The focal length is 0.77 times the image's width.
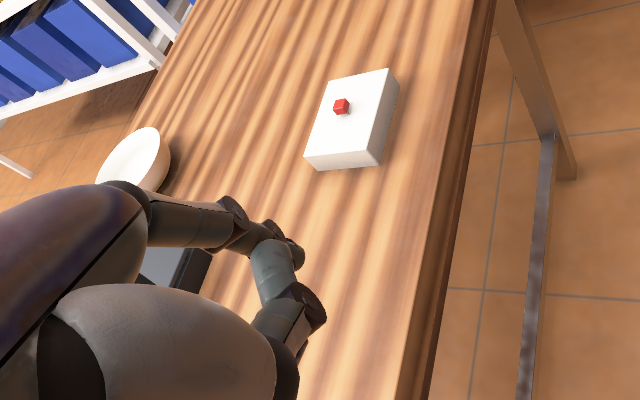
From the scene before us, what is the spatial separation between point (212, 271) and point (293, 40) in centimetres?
41.3

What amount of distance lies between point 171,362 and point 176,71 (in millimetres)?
1017

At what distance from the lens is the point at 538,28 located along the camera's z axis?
1.684 m

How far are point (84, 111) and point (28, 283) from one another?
13.267 ft

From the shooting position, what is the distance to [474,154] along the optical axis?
5.133 ft

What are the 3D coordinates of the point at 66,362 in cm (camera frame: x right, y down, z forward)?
(-3.7, 2.4, 7.3)

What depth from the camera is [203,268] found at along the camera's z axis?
638mm

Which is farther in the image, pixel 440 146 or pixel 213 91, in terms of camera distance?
pixel 213 91

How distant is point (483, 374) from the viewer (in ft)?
3.994

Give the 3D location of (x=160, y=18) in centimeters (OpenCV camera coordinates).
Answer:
(-53.0, -60.3, 165.2)

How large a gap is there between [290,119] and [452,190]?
0.273m

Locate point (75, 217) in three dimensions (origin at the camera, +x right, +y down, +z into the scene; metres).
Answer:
(-0.048, 0.003, 0.097)

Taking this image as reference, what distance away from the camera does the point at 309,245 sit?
569 mm

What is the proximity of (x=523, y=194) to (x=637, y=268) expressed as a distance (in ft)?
1.135

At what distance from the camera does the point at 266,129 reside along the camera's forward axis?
0.736 meters

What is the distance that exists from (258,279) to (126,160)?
773mm

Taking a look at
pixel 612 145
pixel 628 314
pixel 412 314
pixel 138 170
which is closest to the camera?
pixel 412 314

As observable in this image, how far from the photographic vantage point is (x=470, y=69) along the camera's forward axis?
0.609 metres

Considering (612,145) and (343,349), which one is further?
(612,145)

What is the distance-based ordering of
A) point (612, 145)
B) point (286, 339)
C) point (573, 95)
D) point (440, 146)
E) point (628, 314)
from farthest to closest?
point (573, 95)
point (612, 145)
point (628, 314)
point (440, 146)
point (286, 339)

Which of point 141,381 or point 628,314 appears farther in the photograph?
point 628,314

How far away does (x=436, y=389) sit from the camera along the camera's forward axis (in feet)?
4.136

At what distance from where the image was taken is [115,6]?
1875 millimetres
